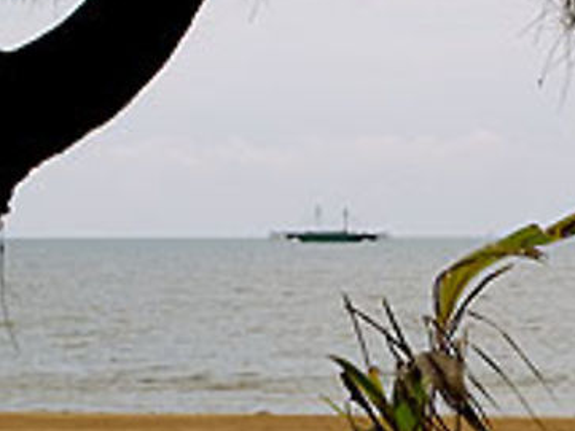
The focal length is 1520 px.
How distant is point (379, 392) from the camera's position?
14.8ft

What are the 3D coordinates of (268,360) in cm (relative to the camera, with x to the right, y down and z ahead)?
(-32, 250, 2637)

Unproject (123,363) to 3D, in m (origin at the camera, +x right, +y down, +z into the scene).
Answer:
(-2.75, 2.49, 25.83)

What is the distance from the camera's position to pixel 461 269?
4.27 metres

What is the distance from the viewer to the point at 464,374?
13.5 feet

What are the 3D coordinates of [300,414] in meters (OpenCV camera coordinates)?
(0.14, 2.16, 16.52)

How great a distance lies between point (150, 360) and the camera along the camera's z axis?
26.3 meters

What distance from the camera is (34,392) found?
69.0 feet

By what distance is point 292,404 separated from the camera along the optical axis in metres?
19.0

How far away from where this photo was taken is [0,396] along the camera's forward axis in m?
20.3

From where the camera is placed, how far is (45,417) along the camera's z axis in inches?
574

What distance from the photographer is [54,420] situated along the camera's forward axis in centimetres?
1419
